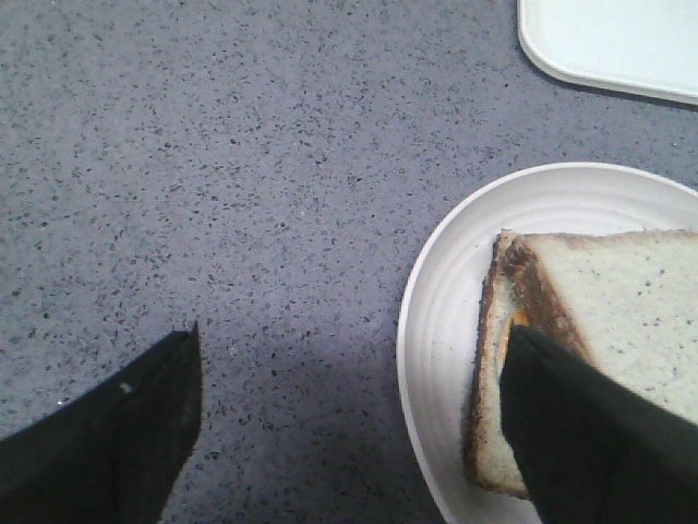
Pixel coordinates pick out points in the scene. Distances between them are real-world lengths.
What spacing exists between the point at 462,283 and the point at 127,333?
14.6cm

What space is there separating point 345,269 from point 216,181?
0.076 meters

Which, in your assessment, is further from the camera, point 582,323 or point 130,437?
point 582,323

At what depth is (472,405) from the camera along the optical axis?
217 mm

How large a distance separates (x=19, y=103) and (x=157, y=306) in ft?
0.429

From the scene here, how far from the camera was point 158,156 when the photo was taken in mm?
261

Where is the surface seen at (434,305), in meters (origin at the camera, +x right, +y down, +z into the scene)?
(0.037, 0.029, 0.234)

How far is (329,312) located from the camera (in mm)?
236

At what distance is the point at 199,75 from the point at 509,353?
23.6 centimetres

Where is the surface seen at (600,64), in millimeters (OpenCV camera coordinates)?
(148, -102, 319)

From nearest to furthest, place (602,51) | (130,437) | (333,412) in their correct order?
(130,437) < (333,412) < (602,51)

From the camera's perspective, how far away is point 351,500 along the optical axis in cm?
20.5

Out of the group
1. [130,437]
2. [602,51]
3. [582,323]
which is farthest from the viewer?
[602,51]

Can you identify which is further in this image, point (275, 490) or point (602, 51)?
point (602, 51)

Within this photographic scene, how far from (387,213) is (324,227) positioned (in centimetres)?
3.2

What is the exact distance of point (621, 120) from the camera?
304 millimetres

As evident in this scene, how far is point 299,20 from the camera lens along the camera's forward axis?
1.020 ft

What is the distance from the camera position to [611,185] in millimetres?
256

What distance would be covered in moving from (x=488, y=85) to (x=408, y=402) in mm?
190

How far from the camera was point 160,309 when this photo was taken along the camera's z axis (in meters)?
0.229

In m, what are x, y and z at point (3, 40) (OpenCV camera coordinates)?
(-0.181, -0.103, 0.282)

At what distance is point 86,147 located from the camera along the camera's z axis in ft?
0.849

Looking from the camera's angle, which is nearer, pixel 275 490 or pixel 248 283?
pixel 275 490
